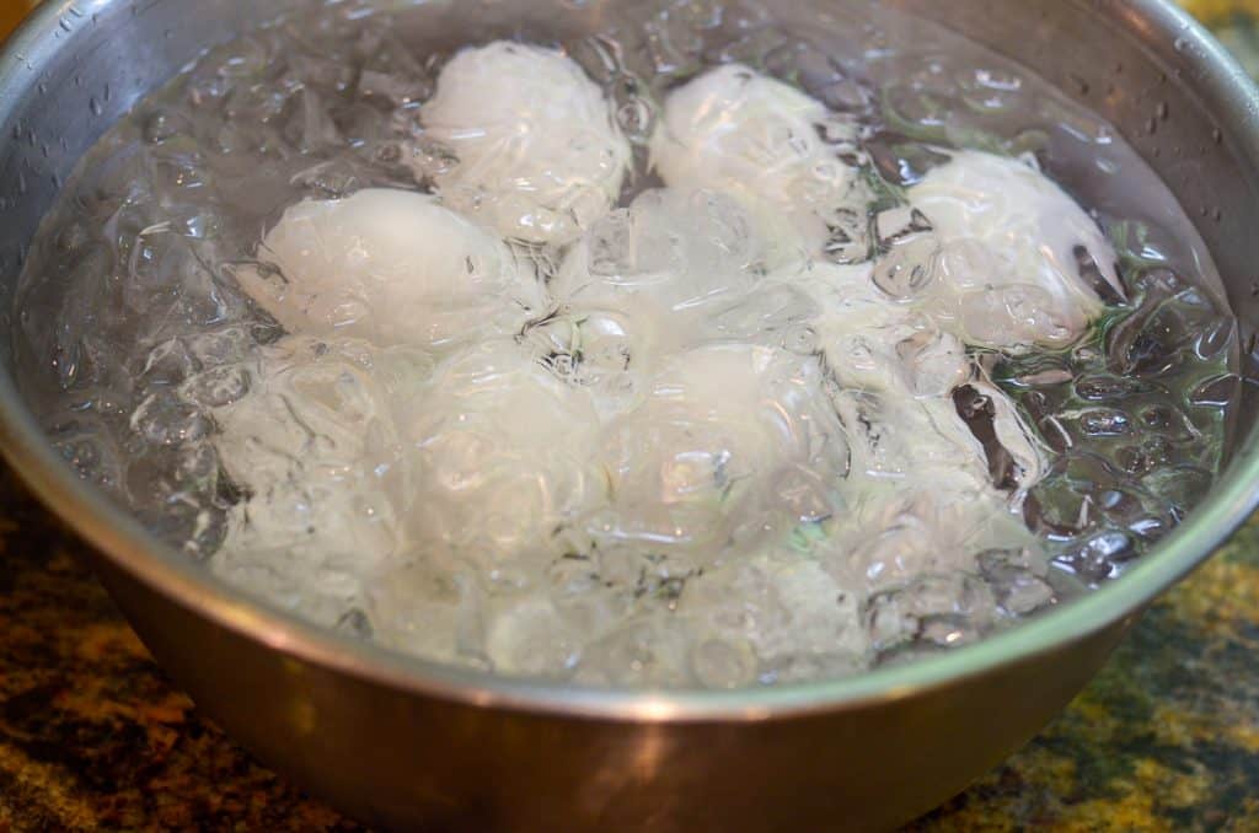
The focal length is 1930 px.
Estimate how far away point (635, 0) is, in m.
0.448
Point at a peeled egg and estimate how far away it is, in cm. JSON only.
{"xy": [389, 272], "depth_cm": 36.2}
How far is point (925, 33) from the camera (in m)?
0.443
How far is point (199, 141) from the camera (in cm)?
40.5
